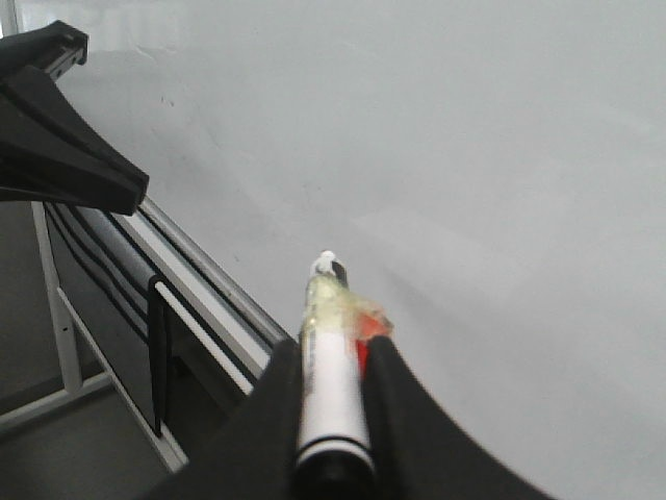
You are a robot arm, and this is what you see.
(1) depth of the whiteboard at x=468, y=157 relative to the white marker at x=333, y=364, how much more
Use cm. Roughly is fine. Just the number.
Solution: 13
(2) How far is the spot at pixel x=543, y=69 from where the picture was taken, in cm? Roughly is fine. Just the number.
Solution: 20
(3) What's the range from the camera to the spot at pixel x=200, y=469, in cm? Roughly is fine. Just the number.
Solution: 7
